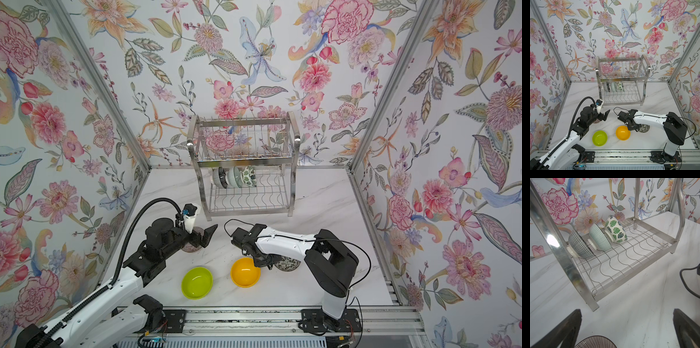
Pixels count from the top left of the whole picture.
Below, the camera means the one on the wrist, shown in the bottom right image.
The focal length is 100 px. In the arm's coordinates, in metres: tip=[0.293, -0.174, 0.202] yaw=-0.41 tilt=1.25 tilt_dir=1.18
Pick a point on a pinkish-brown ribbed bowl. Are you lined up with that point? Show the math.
Pinkish-brown ribbed bowl: pixel (595, 342)
Going straight down, the gripper lands at: (629, 343)
Error right in the image ≈ -0.070 m
Error up in the image ≈ -0.003 m
Image right, in the arm's axes = (cos(yaw), sin(yaw)) = (cos(-0.41), sin(-0.41)) = (0.917, -0.399)
Image up, in the arm's axes = (-sin(yaw), cos(yaw)) = (0.399, 0.917)
Move = error right × image right + error up × image up = -0.070 × (0.917, -0.399) + (-0.003) × (0.399, 0.917) = (-0.065, 0.025) m
Goal = tip + move = (0.293, -0.174) + (-0.065, 0.025) = (0.228, -0.149) m
Distance to move = √((-0.065)² + 0.025²) = 0.070 m
Lined up (within 0.02 m)? 0.070 ≥ 0.02, so no
